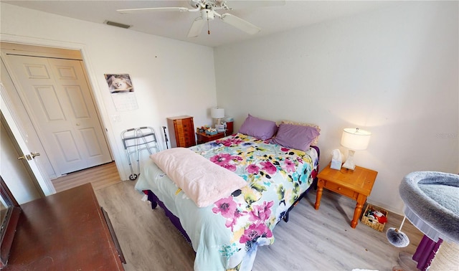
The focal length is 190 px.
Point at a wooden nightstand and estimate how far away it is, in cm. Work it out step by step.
Pixel: (347, 186)
Edge pixels: (318, 181), (371, 190)
Apparent size = √((371 - 318)² + (190 - 181)²) = 54 px
Physical size ≈ 54.0 cm
Distance from the camera = focal length × physical size / apparent size = 190 × 54.0 / 54 = 190.0 cm
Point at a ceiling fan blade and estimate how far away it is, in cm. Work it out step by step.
Pixel: (153, 10)
Edge pixels: (117, 11), (193, 9)
Apparent size = √((193 - 117)² + (11 - 9)²) = 76 px
Physical size ≈ 55.5 cm
Distance from the camera = focal length × physical size / apparent size = 190 × 55.5 / 76 = 138.8 cm
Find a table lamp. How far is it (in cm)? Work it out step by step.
Pixel: (354, 143)
Edge pixels: (347, 168), (358, 128)
Apparent size = √((358 - 347)² + (168 - 128)²) = 41 px
Physical size ≈ 41.4 cm
Distance from the camera = focal length × physical size / apparent size = 190 × 41.4 / 41 = 191.9 cm
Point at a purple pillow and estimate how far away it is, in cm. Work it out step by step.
Pixel: (295, 136)
Edge pixels: (271, 140), (319, 134)
Apparent size = √((319 - 271)² + (140 - 134)²) = 48 px
Physical size ≈ 60.2 cm
Distance from the camera = focal length × physical size / apparent size = 190 × 60.2 / 48 = 238.3 cm
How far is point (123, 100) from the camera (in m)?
2.599
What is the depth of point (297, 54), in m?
2.420
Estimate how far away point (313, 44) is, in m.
2.275
